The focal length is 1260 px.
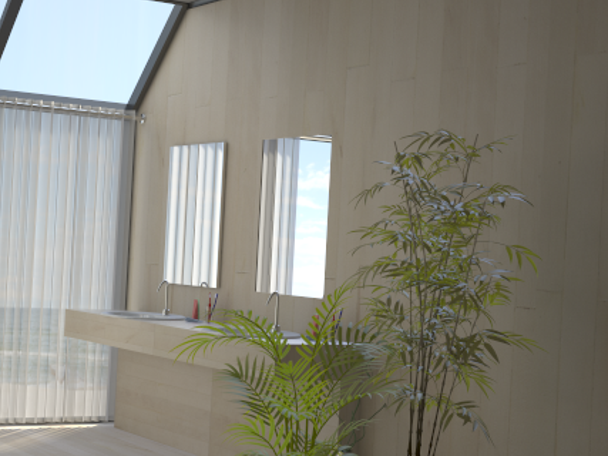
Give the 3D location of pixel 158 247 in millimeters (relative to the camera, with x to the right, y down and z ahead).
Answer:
(-942, 124, 8125)

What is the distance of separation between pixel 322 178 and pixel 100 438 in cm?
231

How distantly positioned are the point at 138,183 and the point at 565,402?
12.9 ft

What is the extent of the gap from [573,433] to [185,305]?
3173mm

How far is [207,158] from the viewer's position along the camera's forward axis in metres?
7.64

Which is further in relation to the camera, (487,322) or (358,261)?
(358,261)

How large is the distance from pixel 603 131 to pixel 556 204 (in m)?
0.37

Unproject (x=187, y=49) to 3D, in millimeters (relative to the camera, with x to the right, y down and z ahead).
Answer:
(-741, -1132, 7956)

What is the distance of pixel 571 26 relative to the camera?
5.35m

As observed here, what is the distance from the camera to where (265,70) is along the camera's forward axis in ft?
23.6

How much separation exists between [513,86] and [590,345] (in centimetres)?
119

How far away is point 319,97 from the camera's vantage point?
6.77 meters

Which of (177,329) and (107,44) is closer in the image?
(177,329)

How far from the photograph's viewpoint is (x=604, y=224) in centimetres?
515

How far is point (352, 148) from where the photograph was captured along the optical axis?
6.51 meters

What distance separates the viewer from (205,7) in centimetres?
780

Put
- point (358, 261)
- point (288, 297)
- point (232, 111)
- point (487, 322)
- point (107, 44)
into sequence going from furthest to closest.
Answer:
point (107, 44)
point (232, 111)
point (288, 297)
point (358, 261)
point (487, 322)

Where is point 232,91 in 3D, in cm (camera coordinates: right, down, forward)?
(-43, -81, 748)

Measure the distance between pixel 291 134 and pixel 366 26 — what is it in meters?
0.81

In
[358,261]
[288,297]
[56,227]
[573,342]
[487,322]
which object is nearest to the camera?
[573,342]

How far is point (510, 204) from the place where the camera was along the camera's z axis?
220 inches

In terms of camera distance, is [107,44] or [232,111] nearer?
[232,111]

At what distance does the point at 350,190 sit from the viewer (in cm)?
650
